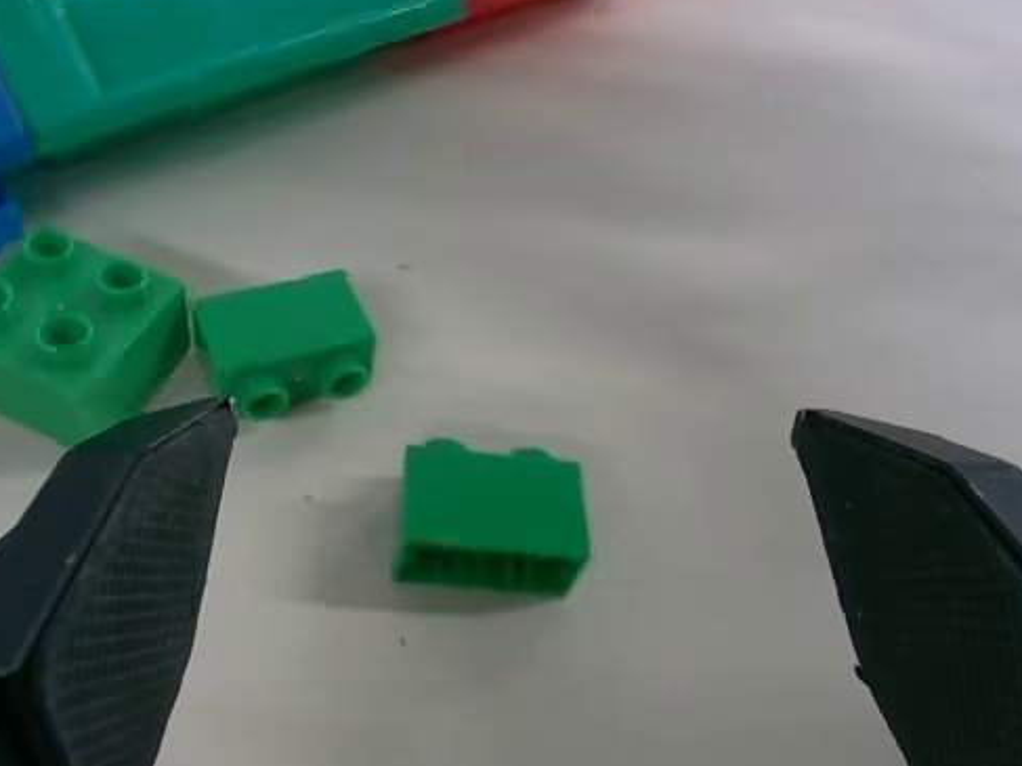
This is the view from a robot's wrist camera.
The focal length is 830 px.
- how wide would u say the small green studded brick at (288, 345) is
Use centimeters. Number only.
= 3.0
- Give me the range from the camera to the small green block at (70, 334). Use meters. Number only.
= 0.140
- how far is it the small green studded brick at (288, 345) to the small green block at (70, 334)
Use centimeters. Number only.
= 3.7
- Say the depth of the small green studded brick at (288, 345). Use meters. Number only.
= 0.149
